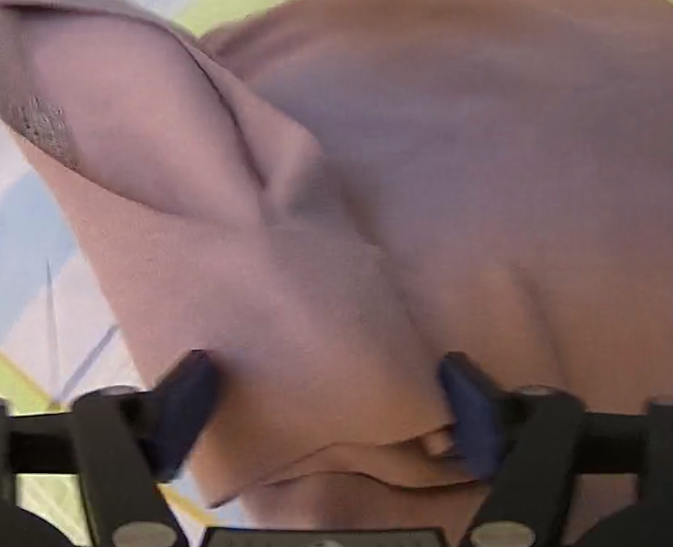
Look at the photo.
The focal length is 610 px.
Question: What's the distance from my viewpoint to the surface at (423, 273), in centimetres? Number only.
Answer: 21.2

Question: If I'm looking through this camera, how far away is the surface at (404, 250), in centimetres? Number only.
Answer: 22.0

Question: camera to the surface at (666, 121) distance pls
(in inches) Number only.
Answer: 8.9

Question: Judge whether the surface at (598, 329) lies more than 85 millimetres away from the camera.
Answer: yes

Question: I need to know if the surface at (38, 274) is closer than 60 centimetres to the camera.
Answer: yes

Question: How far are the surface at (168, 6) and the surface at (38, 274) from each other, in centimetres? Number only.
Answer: 31.2

